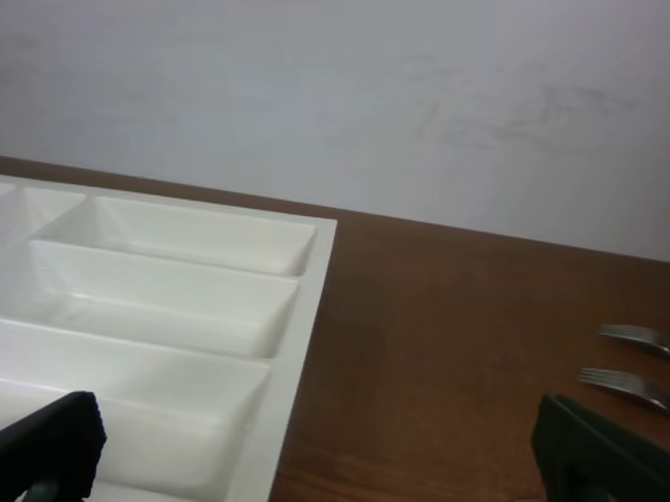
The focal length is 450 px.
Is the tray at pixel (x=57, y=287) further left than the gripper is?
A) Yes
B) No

A

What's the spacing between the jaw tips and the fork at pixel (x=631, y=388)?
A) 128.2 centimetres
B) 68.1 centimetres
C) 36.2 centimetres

C

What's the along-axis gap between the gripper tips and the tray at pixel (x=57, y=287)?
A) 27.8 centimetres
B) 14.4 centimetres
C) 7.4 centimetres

A

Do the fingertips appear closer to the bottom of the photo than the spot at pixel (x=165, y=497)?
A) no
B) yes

A

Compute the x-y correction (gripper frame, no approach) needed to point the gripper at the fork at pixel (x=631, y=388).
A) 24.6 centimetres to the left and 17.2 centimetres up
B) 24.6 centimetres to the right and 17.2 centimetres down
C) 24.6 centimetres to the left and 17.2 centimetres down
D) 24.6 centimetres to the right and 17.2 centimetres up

B

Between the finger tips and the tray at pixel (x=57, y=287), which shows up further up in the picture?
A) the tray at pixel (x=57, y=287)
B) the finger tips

A

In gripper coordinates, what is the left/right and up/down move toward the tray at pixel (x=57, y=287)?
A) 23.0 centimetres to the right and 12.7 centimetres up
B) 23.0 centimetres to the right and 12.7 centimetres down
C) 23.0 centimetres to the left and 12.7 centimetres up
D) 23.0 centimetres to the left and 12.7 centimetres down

D

